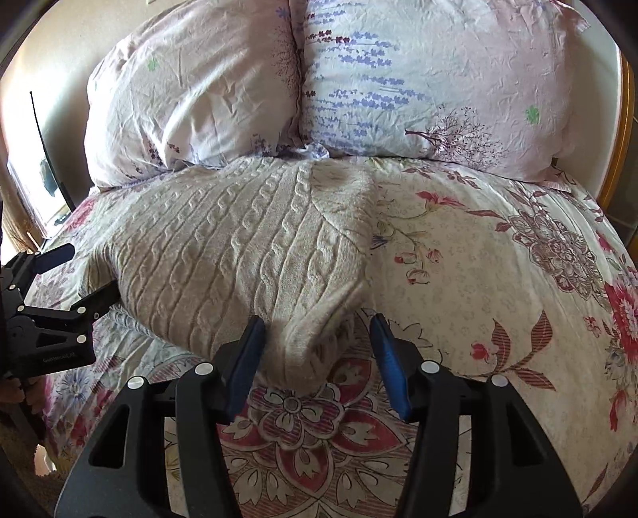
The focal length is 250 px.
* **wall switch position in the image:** not in view
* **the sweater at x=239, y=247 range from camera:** 14.0 centimeters
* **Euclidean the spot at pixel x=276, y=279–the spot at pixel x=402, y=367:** 7.3 centimeters
